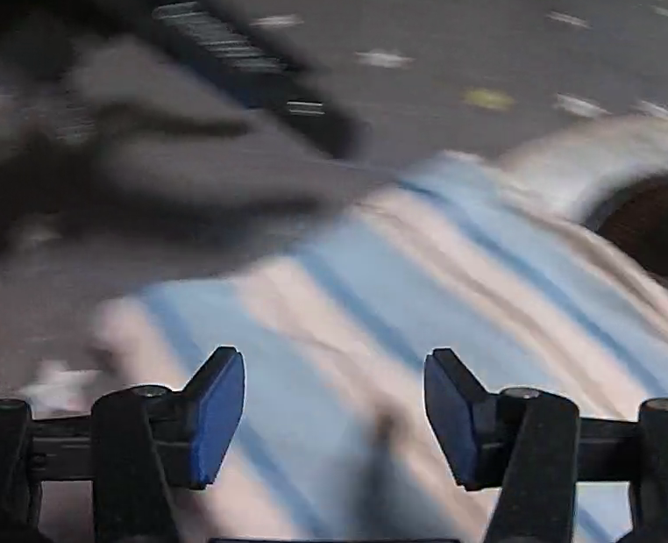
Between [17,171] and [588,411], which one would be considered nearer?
[588,411]

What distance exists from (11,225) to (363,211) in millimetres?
165

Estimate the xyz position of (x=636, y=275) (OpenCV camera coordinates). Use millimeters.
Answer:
(136, 4, 271)

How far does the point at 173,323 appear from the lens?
0.234 meters

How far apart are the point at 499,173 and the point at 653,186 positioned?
10.1 centimetres

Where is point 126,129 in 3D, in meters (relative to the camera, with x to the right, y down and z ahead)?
(-0.113, -0.076, 0.336)

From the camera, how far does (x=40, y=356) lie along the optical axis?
232 millimetres

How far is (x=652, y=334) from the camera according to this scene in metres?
0.250

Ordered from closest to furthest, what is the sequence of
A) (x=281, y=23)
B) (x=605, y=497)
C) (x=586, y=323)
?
1. (x=605, y=497)
2. (x=586, y=323)
3. (x=281, y=23)

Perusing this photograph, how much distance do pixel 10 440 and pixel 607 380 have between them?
214 mm

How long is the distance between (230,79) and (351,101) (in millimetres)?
186

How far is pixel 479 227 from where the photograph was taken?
28.3 cm

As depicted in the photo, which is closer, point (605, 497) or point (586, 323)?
point (605, 497)

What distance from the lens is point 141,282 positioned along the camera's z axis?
0.870ft

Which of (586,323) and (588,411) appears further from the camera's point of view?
(586,323)

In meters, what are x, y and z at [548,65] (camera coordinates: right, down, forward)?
(0.147, -0.138, 0.411)

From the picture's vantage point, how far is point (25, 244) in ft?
0.897

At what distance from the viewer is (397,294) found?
0.254 m

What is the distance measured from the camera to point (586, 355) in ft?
0.790

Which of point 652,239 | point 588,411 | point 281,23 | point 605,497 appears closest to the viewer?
point 605,497

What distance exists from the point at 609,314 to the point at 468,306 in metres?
0.063

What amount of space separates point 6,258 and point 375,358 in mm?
168

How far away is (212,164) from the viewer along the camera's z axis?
317 millimetres
